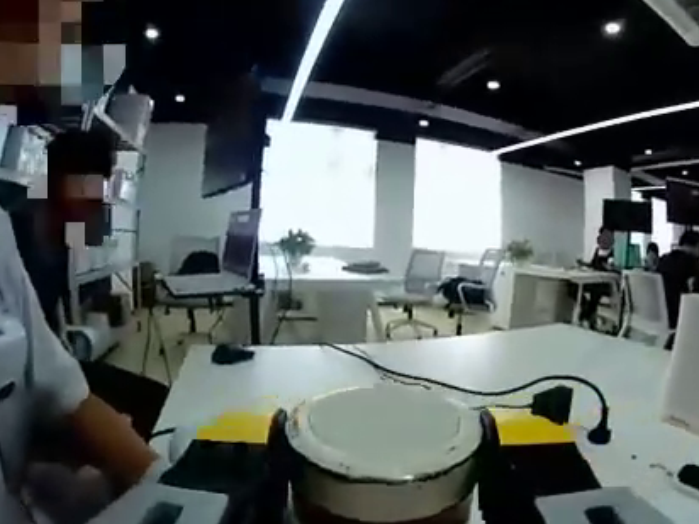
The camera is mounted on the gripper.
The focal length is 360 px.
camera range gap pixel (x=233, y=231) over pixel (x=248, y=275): 18 centimetres.
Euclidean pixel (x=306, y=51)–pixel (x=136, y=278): 307 centimetres.
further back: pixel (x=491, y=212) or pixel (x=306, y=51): Pixel (x=491, y=212).
